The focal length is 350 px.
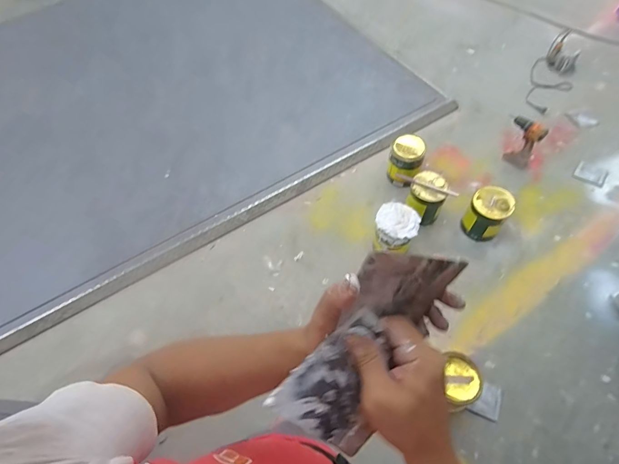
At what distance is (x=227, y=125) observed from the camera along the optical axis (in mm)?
1965

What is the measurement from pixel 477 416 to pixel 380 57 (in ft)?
7.12

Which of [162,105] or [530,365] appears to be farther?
[162,105]

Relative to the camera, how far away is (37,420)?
0.25 metres

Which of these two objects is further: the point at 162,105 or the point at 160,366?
the point at 162,105

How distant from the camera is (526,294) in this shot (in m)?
1.49

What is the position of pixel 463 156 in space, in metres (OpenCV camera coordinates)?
(0.820, -0.402, 1.871)

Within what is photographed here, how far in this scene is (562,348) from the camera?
1344 millimetres

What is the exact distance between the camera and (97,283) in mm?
1640

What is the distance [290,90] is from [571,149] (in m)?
1.63

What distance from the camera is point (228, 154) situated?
1873 millimetres

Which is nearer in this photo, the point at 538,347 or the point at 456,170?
the point at 538,347

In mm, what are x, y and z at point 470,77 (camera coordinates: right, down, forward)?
(1002, -962, 2189)

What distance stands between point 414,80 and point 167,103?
151.5 cm

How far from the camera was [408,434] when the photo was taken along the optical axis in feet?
0.84

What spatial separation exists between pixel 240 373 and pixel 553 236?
1.77 m

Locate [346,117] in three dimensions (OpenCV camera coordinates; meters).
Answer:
(0.216, -0.678, 2.081)

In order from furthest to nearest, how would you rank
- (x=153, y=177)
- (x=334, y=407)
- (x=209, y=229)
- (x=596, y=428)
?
(x=153, y=177) > (x=209, y=229) > (x=596, y=428) > (x=334, y=407)

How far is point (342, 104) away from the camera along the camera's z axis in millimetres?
2133

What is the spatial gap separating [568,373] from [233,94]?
2.12m

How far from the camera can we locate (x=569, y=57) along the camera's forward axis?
2226 millimetres

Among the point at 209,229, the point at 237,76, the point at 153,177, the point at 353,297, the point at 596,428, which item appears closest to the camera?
the point at 353,297

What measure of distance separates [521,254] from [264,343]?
1.58 meters
